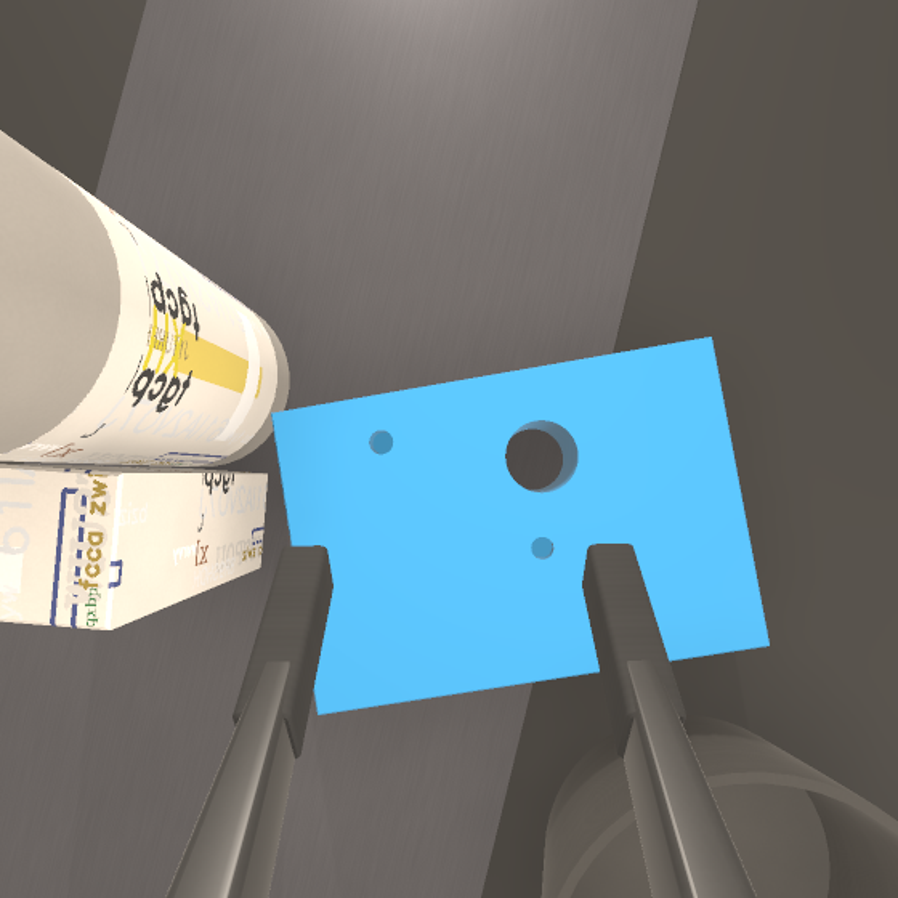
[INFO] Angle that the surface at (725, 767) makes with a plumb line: 5 degrees
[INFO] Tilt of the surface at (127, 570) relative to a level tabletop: 90 degrees
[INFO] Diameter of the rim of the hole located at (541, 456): 2.3 cm
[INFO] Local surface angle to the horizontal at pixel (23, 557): 0 degrees
